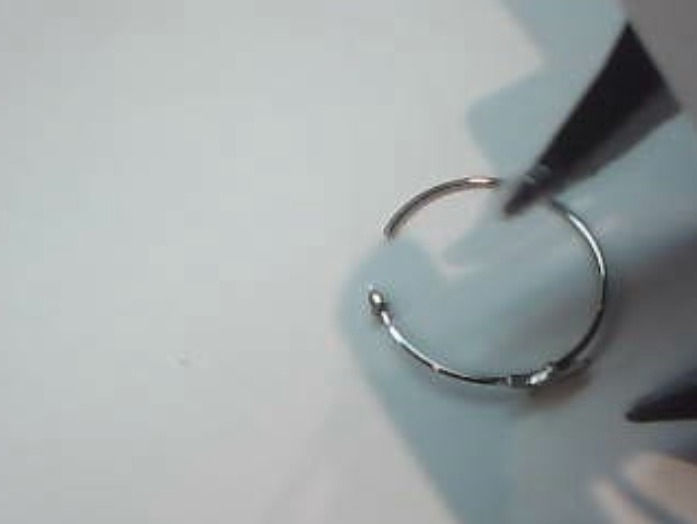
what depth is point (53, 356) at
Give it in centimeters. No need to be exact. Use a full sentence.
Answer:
The distance between the lens and point (53, 356) is 23 cm.
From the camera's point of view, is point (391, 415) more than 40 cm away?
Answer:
nope
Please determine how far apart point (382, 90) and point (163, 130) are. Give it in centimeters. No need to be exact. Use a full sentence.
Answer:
The vector from point (382, 90) to point (163, 130) has a length of 6 cm.
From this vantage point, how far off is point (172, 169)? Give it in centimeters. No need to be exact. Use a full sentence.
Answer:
From the lens, point (172, 169) is about 25 cm away.
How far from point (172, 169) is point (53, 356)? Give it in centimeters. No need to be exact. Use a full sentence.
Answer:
Point (53, 356) and point (172, 169) are 5 cm apart.
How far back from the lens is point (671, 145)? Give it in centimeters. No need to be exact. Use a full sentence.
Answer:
From the lens, point (671, 145) is about 25 cm away.
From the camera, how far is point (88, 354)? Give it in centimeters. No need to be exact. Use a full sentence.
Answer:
The depth of point (88, 354) is 23 cm.
